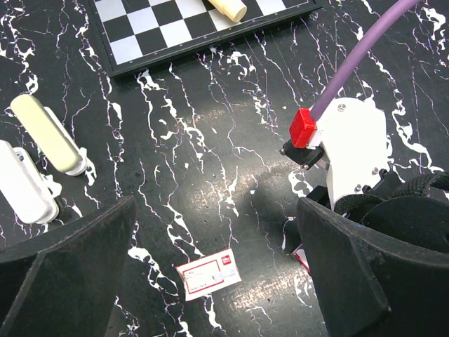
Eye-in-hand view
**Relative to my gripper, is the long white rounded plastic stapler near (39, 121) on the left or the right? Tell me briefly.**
Left!

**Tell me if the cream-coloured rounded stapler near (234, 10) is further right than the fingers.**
yep

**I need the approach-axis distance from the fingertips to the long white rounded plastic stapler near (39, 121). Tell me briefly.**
Estimated 16.3 cm.

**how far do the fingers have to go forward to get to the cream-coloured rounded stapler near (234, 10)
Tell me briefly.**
Roughly 30.9 cm ahead of the tips.

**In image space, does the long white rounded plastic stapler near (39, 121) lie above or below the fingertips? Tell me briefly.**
The long white rounded plastic stapler near (39, 121) appears above the fingertips in the picture.

